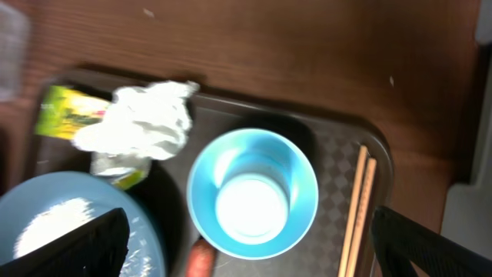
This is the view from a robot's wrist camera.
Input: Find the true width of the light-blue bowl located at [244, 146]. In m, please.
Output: 0.120 meters
